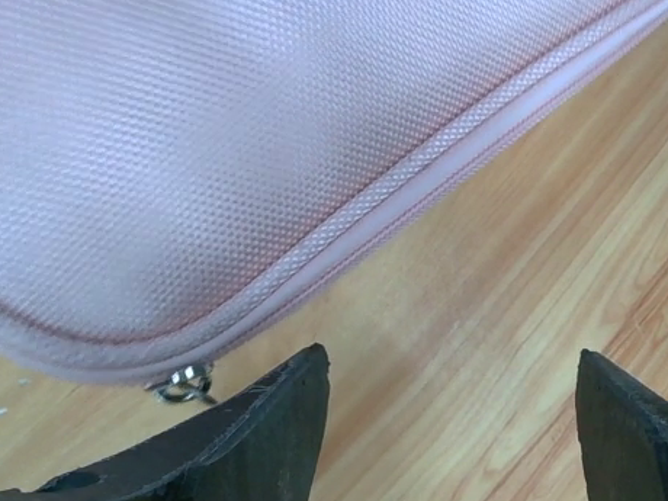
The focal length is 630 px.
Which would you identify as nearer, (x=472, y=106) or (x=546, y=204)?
(x=472, y=106)

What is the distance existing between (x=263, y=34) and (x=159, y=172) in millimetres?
35

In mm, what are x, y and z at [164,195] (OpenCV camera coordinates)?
(-31, -10, 127)

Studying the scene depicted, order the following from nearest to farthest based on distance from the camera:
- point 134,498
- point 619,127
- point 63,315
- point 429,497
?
point 134,498, point 63,315, point 429,497, point 619,127

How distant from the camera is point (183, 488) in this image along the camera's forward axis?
0.245 ft

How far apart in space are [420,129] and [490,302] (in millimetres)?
113

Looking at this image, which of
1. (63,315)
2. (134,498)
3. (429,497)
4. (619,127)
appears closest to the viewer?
(134,498)

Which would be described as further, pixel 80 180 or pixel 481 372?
pixel 481 372

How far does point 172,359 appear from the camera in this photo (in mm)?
128

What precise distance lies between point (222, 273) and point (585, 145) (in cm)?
17.7

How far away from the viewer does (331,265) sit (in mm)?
131

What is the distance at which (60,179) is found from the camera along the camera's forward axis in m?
0.126

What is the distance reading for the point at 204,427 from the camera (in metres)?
0.100

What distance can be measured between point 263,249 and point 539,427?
0.493ft

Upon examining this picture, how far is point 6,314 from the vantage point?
122 mm

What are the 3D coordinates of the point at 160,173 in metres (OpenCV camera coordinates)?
(-0.032, -0.014, 0.127)

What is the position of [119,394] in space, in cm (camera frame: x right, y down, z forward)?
(-6.8, 4.7, 21.6)

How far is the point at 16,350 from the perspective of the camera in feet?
0.402

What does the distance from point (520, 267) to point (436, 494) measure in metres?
0.090

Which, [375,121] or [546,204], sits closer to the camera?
[375,121]

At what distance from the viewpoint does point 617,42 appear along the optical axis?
5.83 inches

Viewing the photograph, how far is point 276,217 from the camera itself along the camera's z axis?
0.425 ft

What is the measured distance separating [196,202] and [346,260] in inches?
1.21
